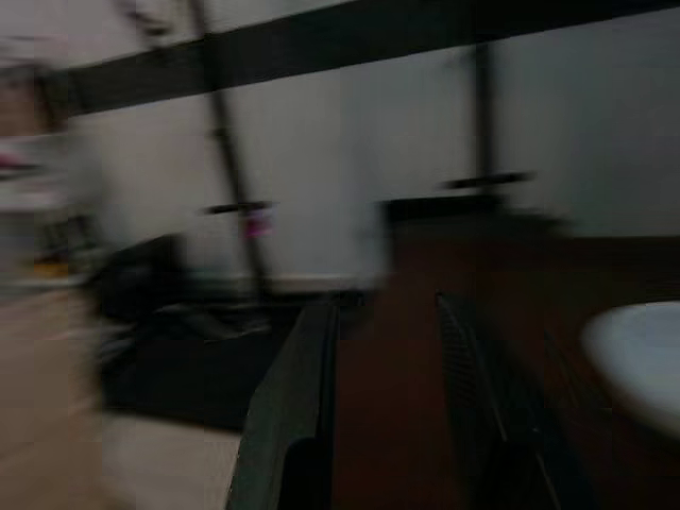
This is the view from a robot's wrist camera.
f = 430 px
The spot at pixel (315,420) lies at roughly 67 millimetres from the camera.
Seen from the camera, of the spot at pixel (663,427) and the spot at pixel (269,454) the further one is the spot at pixel (663,427).
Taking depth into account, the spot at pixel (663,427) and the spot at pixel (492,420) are 320 millimetres apart.
